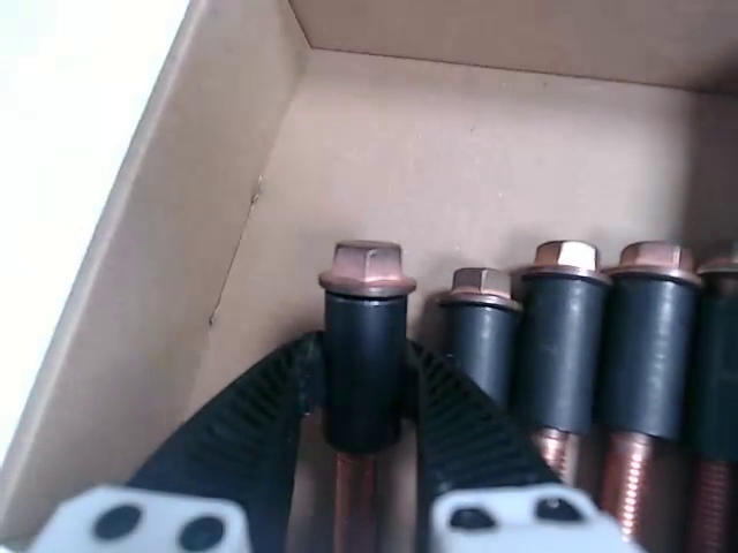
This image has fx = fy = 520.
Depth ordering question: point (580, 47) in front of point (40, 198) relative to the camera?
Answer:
yes
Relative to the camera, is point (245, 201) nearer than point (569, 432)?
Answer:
no
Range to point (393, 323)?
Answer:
119 mm
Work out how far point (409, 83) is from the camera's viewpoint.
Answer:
176 mm
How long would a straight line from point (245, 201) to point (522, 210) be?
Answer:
88 mm
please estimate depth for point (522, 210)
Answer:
157 mm
